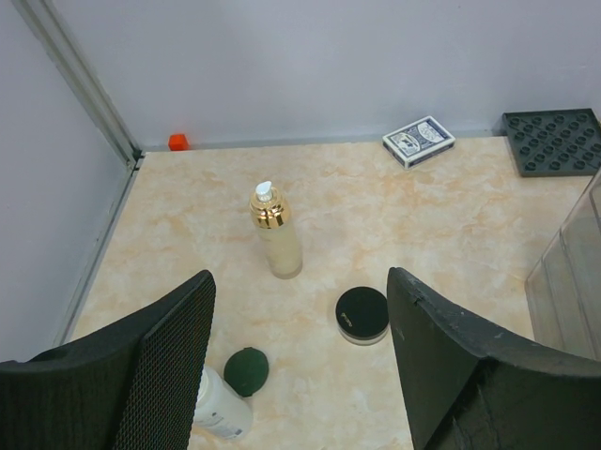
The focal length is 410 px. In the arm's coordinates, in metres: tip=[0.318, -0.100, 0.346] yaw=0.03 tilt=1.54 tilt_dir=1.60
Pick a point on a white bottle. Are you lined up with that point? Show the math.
White bottle: pixel (223, 412)
Spot straight below the gripper: (337, 447)
Offset right in the picture ≈ -0.094 m
Offset up in the picture ≈ 0.012 m
Picture right, in the arm's axes = (cos(yaw), sin(yaw)) = (cos(0.03), sin(0.03)) = (1.000, 0.030)
Picture up, in the arm's axes = (-sin(yaw), cos(yaw)) = (-0.030, 1.000)
Move = offset right × picture right + offset up × picture up = -0.094 × (1.000, 0.030) + 0.012 × (-0.030, 1.000) = (-0.094, 0.009) m
Target = tip + move = (0.318, -0.100) + (-0.094, 0.009) = (0.224, -0.091) m
Length of the move = √((-0.094)² + 0.009²) = 0.094 m
Lined up (within 0.02 m)? 0.094 ≥ 0.02, so no
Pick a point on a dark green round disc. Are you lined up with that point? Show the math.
Dark green round disc: pixel (248, 365)
Spot straight below the gripper: (337, 447)
Offset right in the picture ≈ -0.096 m
Offset up in the picture ≈ 0.084 m
Picture right, in the arm's axes = (cos(yaw), sin(yaw)) = (cos(0.03), sin(0.03)) = (1.000, 0.030)
Picture up, in the arm's axes = (-sin(yaw), cos(yaw)) = (-0.030, 1.000)
Move = offset right × picture right + offset up × picture up = -0.096 × (1.000, 0.030) + 0.084 × (-0.030, 1.000) = (-0.099, 0.081) m
Target = tip + move = (0.318, -0.100) + (-0.099, 0.081) = (0.219, -0.019) m
Length of the move = √((-0.099)² + 0.081²) = 0.128 m
Lined up (within 0.02 m)? 0.128 ≥ 0.02, so no
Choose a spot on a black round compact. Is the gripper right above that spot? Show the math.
Black round compact: pixel (362, 307)
Spot straight below the gripper: (337, 447)
Offset right in the picture ≈ 0.037 m
Offset up in the picture ≈ 0.137 m
Picture right, in the arm's axes = (cos(yaw), sin(yaw)) = (cos(0.03), sin(0.03)) = (1.000, 0.030)
Picture up, in the arm's axes = (-sin(yaw), cos(yaw)) = (-0.030, 1.000)
Move = offset right × picture right + offset up × picture up = 0.037 × (1.000, 0.030) + 0.137 × (-0.030, 1.000) = (0.033, 0.138) m
Target = tip + move = (0.318, -0.100) + (0.033, 0.138) = (0.351, 0.038) m
Length of the move = √(0.033² + 0.138²) = 0.142 m
Lined up (within 0.02 m)? 0.142 ≥ 0.02, so no
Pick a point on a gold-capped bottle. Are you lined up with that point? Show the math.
Gold-capped bottle: pixel (269, 210)
Spot straight below the gripper: (337, 447)
Offset right in the picture ≈ -0.053 m
Offset up in the picture ≈ 0.198 m
Picture right, in the arm's axes = (cos(yaw), sin(yaw)) = (cos(0.03), sin(0.03)) = (1.000, 0.030)
Picture up, in the arm's axes = (-sin(yaw), cos(yaw)) = (-0.030, 1.000)
Move = offset right × picture right + offset up × picture up = -0.053 × (1.000, 0.030) + 0.198 × (-0.030, 1.000) = (-0.059, 0.196) m
Target = tip + move = (0.318, -0.100) + (-0.059, 0.196) = (0.259, 0.096) m
Length of the move = √((-0.059)² + 0.196²) = 0.205 m
Lined up (within 0.02 m)? 0.205 ≥ 0.02, so no
